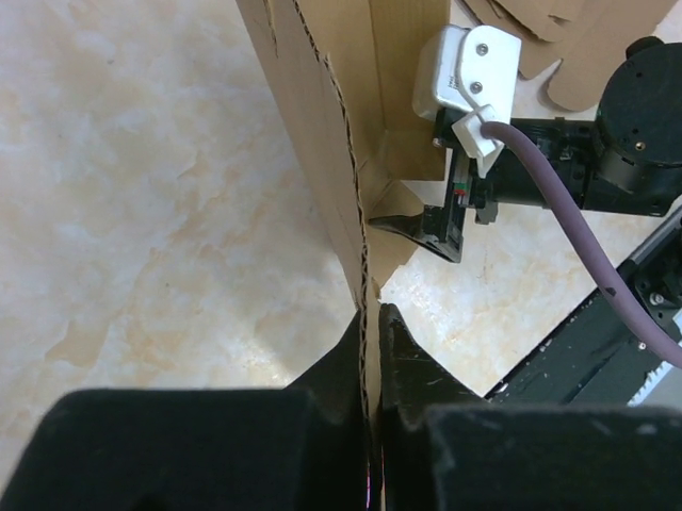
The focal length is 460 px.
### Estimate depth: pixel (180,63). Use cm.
approx. 35.5 centimetres

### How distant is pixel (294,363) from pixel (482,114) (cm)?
approx. 24.2 centimetres

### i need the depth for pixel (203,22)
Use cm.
approx. 36.1 centimetres

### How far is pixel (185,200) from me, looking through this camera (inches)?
approx. 13.9 inches

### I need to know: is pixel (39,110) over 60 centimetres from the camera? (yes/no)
no

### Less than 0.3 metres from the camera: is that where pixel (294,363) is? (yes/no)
no

